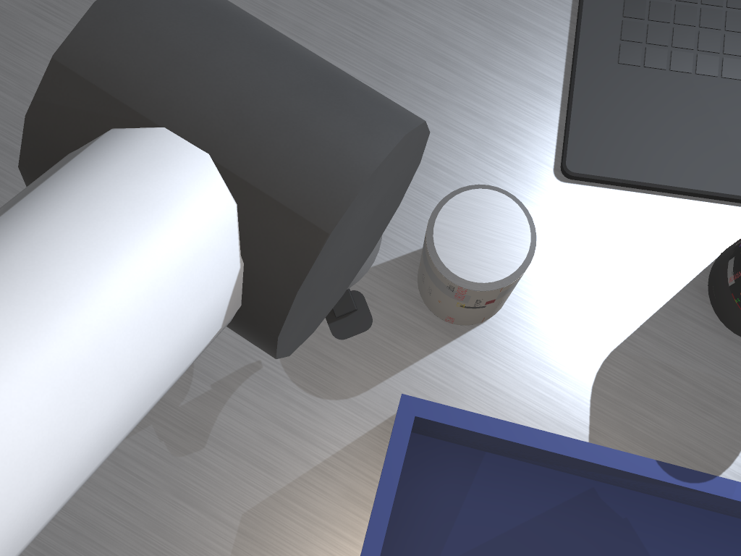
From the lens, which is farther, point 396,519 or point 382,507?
point 396,519

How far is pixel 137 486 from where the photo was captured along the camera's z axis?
2.205 feet

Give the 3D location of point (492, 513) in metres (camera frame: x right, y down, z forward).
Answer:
(0.082, 0.159, 0.665)

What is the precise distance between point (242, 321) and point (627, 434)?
414 mm

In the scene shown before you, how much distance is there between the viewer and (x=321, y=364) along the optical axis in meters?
0.691

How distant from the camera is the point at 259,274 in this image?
0.322 metres

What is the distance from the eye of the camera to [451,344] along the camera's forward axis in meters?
0.694

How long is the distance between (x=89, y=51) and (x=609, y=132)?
473mm

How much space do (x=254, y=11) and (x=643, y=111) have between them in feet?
0.987

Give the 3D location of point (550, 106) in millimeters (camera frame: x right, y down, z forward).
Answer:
(134, -127, 734)

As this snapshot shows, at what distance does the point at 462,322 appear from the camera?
68.2 centimetres

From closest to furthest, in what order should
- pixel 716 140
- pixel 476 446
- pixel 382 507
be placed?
pixel 382 507 < pixel 476 446 < pixel 716 140

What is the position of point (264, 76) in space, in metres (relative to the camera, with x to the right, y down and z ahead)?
(-0.035, -0.067, 0.330)

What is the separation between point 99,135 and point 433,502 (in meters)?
0.415

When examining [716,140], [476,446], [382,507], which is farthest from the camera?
[716,140]

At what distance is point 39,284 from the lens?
0.275m

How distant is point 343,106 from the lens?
33.1 centimetres

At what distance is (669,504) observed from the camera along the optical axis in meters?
0.666

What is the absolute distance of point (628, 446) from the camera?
26.68 inches

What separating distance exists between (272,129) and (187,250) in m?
0.050

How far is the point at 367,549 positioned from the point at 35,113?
1.042 ft

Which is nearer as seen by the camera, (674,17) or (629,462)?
(629,462)
